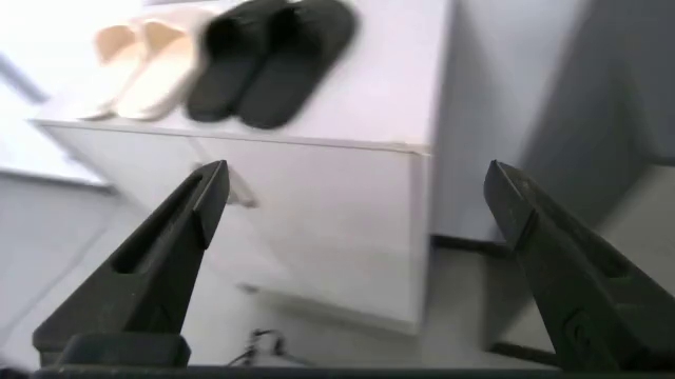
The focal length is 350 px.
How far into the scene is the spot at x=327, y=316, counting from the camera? 1.079 meters
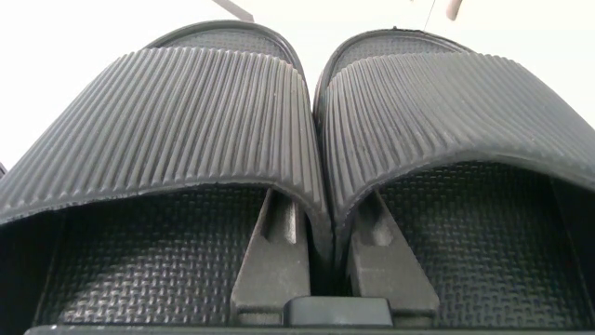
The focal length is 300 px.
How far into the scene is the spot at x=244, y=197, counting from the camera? 0.099 meters
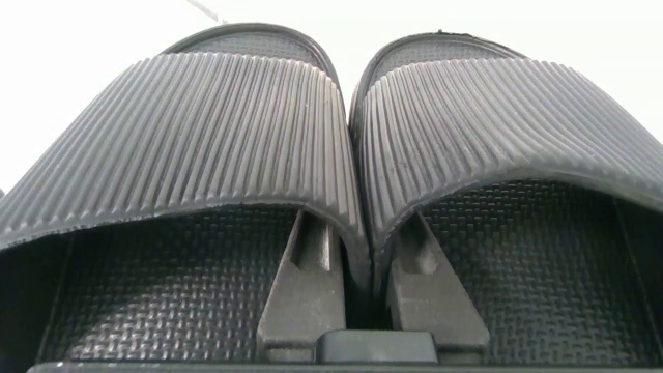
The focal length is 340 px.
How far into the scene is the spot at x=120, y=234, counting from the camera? 0.092 meters
